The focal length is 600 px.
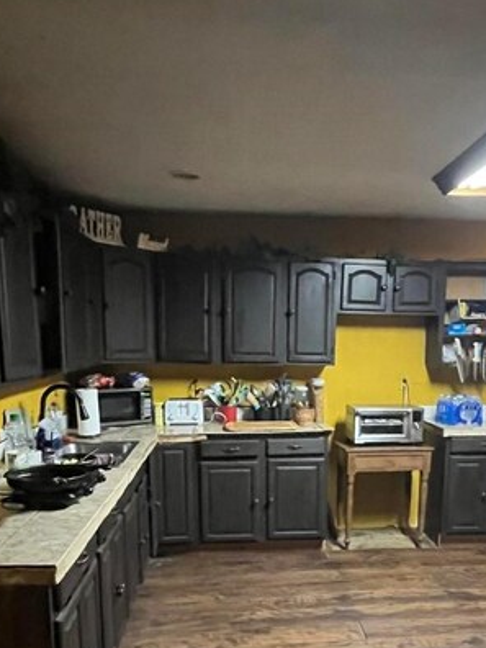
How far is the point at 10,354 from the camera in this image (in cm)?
253

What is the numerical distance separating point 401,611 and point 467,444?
5.07ft

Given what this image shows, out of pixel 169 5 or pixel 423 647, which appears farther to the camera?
pixel 423 647

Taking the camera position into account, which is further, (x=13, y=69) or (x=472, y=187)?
(x=472, y=187)

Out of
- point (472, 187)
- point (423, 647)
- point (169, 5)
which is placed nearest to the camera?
point (169, 5)

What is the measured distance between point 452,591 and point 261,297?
2360mm

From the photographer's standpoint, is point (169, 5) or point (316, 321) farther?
point (316, 321)

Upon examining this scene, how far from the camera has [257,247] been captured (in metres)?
4.38

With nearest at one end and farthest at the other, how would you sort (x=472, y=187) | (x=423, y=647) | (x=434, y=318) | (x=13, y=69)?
(x=13, y=69), (x=423, y=647), (x=472, y=187), (x=434, y=318)

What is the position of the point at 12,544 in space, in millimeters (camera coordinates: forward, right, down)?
(1832, -719, 693)

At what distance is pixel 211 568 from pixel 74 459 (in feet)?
4.53

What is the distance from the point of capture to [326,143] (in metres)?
2.93

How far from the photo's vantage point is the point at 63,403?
4.20m

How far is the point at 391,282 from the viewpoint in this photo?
175 inches

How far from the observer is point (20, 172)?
8.94 feet

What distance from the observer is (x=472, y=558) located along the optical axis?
3.87 m

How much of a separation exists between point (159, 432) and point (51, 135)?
2.01m

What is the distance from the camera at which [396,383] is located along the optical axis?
15.5 ft

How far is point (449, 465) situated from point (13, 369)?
10.1 ft

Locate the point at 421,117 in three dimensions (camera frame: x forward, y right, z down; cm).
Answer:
(254, 71, -78)

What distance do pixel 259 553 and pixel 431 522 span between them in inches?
54.4

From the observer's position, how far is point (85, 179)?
3.68 m

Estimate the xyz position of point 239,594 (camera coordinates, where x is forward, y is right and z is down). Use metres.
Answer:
(3.36, -0.02, 1.62)
